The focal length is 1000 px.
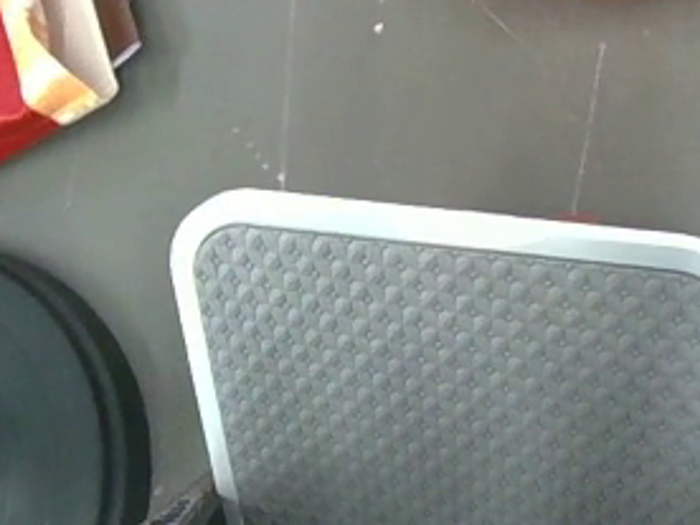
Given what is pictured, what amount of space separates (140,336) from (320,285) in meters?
0.147

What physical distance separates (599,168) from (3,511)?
0.155m

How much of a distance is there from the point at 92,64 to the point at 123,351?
0.067m

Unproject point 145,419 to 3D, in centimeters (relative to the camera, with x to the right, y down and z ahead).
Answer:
(-4.8, 3.8, 24.2)

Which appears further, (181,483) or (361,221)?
(181,483)

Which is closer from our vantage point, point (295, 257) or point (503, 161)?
point (295, 257)

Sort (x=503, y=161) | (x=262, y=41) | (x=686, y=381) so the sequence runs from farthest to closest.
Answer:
(x=262, y=41) → (x=503, y=161) → (x=686, y=381)

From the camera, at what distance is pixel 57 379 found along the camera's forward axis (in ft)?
0.771

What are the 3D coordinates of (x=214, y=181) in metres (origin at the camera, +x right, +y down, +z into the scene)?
(-0.032, -0.019, 0.250)

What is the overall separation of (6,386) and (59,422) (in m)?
0.015

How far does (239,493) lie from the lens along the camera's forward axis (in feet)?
0.421

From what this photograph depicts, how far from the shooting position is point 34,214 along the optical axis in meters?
0.262

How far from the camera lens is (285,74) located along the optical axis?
25.0 centimetres

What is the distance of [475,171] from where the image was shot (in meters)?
0.231

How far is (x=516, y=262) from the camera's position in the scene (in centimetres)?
9.9

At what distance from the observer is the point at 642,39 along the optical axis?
0.226 meters

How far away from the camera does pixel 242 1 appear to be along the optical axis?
25.7cm

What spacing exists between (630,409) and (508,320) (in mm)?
16

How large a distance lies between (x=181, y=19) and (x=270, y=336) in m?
0.164

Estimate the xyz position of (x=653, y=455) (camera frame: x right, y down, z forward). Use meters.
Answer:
(0.033, 0.021, 0.105)

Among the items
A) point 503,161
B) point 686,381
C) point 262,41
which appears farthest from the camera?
point 262,41

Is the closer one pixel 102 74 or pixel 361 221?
pixel 361 221

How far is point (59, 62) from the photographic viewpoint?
24.6 cm
